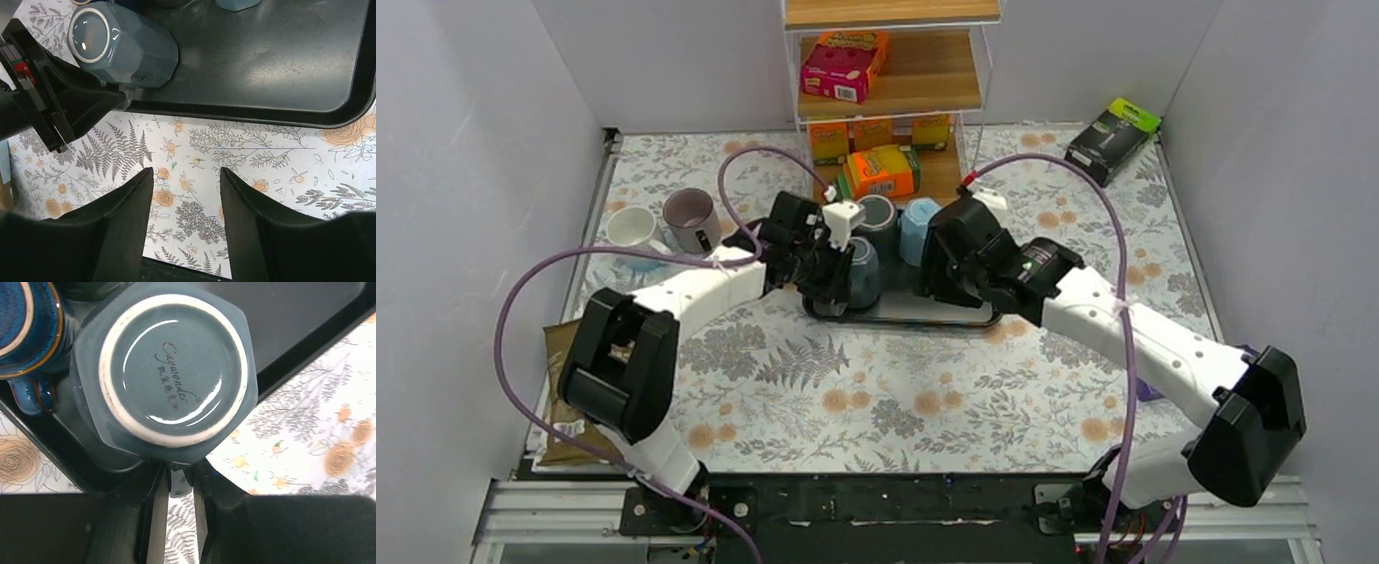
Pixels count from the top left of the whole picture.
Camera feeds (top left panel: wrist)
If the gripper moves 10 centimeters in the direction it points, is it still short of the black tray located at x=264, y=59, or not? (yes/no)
yes

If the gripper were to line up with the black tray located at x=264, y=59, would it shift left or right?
right

